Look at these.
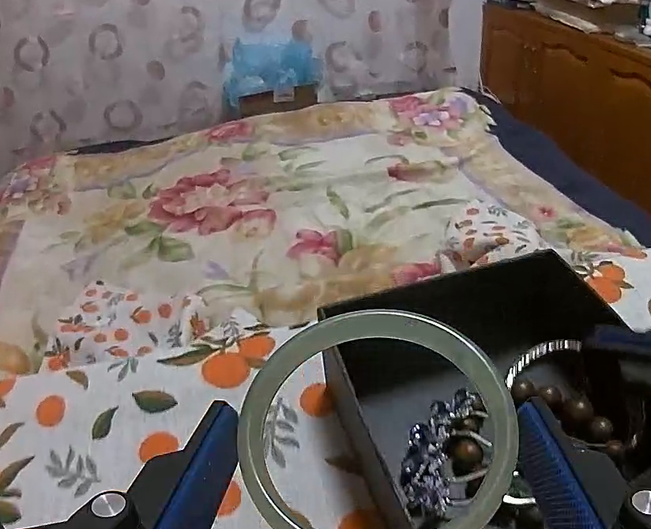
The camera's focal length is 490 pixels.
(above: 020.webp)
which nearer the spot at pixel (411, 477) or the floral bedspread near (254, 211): the spot at pixel (411, 477)
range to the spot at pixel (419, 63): 197.0 cm
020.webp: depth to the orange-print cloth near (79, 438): 22.9 cm
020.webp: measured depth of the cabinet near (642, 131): 127.3 cm
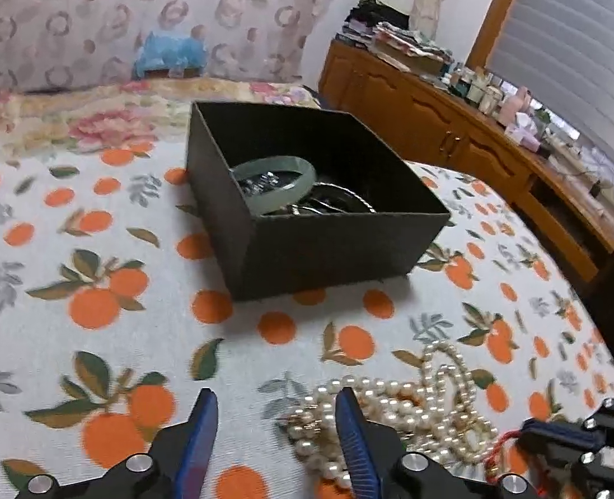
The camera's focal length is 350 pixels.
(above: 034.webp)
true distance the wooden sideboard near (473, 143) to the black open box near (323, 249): 141.9 cm
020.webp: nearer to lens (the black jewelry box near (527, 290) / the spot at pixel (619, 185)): the black jewelry box near (527, 290)
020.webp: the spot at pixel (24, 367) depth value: 62.6 cm
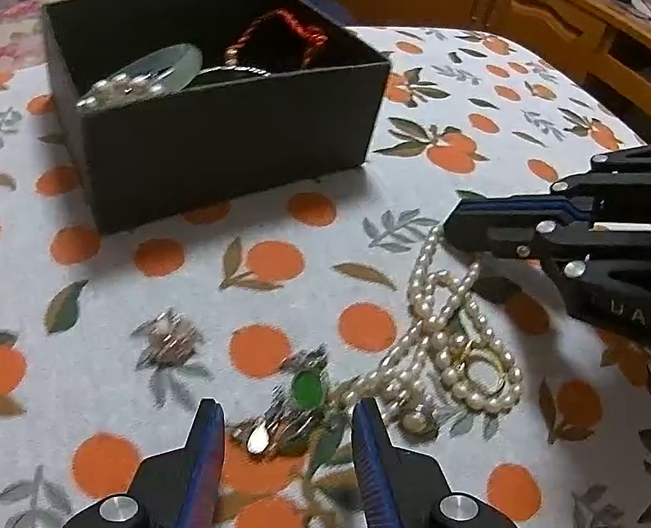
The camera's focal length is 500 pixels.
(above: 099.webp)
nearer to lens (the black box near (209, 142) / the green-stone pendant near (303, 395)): the green-stone pendant
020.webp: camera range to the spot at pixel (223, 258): 82.8 cm
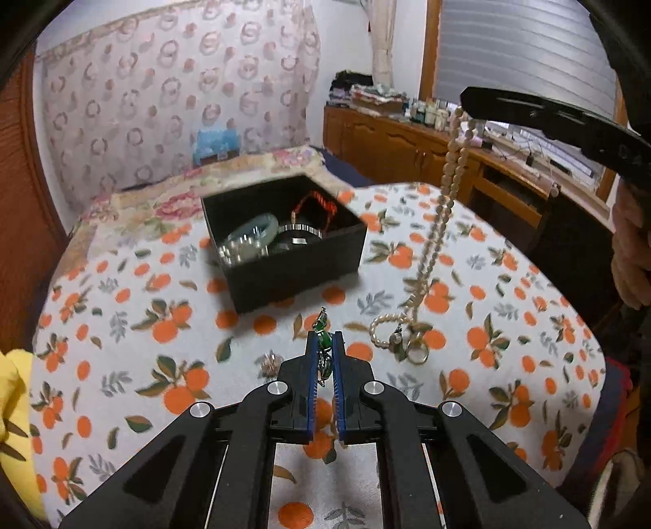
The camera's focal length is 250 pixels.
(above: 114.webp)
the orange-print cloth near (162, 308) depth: 20.3 cm
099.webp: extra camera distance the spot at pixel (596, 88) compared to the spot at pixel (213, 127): 101.2 cm
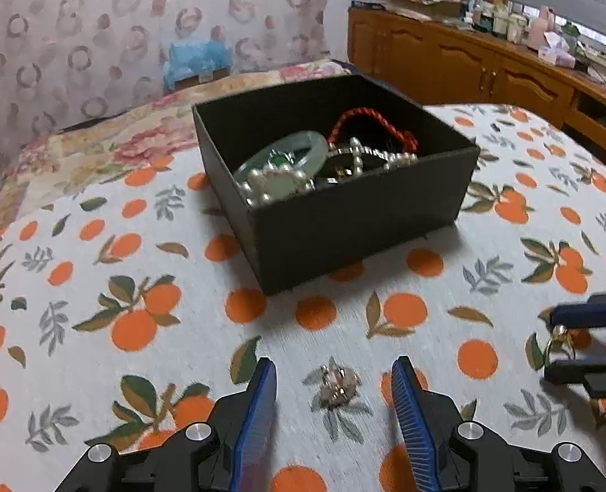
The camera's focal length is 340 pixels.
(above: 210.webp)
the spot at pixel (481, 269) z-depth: 17.6 cm
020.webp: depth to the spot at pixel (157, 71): 177.4 cm
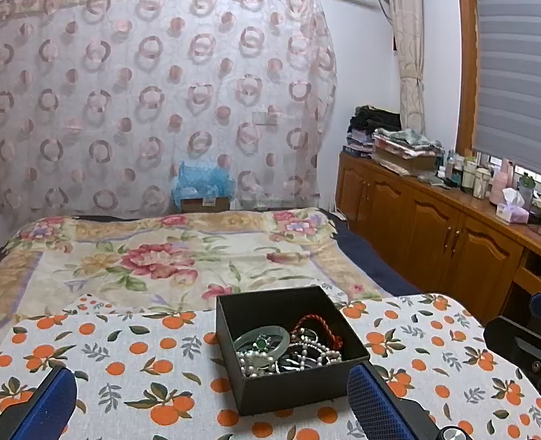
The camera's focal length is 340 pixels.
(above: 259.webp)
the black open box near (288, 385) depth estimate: 27.6 cm
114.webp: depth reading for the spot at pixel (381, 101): 138.0 cm
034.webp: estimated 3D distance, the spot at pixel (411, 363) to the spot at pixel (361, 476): 11.3 cm
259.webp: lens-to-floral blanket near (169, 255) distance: 119.0 cm
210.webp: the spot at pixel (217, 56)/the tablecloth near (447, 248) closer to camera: the tablecloth near (447, 248)
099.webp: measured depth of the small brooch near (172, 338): 16.0 cm
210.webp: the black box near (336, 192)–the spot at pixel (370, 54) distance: 214.3 cm
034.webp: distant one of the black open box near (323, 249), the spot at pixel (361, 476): the black open box near (323, 249)
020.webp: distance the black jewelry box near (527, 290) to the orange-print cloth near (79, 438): 25.4 cm
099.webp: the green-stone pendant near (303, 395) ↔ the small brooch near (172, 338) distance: 4.7 cm
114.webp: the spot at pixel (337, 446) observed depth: 13.8 cm
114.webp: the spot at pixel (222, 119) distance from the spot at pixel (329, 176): 120.2 cm
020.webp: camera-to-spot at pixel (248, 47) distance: 182.9 cm
